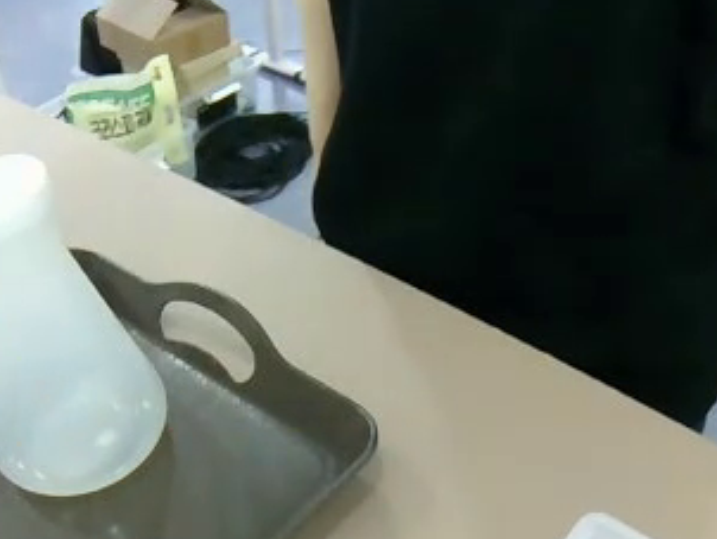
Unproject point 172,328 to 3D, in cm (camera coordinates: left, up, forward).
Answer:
(11.8, -3.6, 53.7)

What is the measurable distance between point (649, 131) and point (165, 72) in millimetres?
1707

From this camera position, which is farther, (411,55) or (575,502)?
(411,55)

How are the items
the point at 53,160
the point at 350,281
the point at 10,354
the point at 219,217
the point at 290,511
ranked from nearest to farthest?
the point at 10,354 < the point at 290,511 < the point at 350,281 < the point at 219,217 < the point at 53,160

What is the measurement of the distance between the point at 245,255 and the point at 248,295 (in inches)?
1.68

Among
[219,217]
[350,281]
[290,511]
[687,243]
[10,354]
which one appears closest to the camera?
[10,354]

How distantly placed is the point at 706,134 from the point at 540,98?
0.09 metres

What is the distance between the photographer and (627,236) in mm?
491

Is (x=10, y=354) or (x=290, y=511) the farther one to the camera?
(x=290, y=511)

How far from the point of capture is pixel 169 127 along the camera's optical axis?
2058 millimetres

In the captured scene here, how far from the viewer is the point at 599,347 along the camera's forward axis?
0.55 metres

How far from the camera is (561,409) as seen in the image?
0.47 m

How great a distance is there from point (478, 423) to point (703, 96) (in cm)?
21.8

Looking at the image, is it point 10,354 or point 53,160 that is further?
point 53,160

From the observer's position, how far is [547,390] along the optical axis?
48.7 cm

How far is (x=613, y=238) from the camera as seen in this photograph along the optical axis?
19.56 inches

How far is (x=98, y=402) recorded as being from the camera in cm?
42.4

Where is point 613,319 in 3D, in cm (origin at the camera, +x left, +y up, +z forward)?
(-16.1, -2.9, 53.0)

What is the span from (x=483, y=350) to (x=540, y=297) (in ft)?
0.20

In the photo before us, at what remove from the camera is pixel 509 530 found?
0.42 meters

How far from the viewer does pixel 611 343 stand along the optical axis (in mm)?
542

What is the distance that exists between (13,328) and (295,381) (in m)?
0.16

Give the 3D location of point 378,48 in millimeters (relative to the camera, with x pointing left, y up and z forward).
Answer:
(-12, 133, 508)
